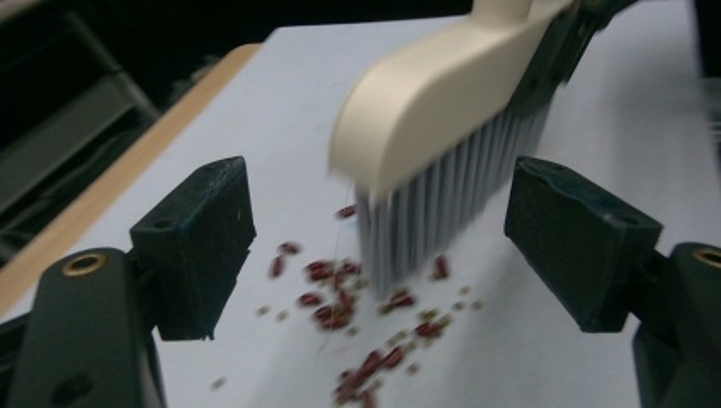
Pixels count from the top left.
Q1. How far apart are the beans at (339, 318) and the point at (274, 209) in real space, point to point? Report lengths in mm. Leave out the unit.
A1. 122

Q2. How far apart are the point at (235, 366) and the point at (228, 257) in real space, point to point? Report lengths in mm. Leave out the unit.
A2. 174

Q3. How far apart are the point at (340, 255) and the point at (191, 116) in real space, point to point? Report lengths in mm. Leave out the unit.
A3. 348

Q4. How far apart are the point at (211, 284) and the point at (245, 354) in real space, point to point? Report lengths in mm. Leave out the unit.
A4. 177

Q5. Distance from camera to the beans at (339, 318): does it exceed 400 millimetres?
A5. no

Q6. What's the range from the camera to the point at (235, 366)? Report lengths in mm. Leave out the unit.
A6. 233

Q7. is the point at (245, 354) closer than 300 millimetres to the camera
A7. yes

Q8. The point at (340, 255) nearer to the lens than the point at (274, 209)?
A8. yes

